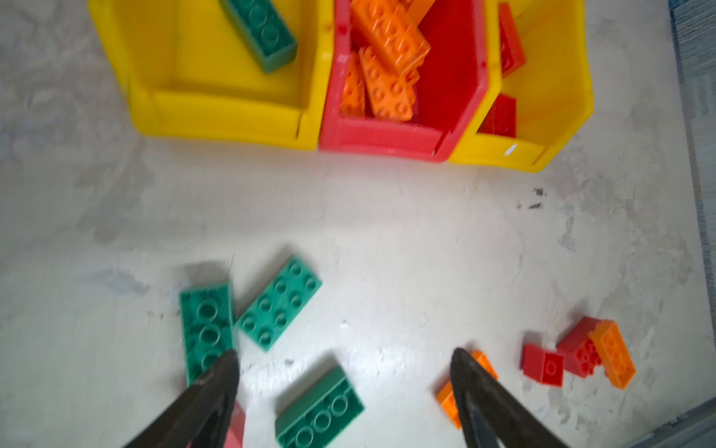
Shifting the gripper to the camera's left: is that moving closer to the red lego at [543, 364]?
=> no
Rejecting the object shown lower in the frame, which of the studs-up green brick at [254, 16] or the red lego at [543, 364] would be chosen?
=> the studs-up green brick
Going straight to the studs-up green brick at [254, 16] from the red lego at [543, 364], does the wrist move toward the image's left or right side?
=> left
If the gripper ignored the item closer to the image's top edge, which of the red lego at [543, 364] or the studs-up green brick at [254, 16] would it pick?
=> the red lego
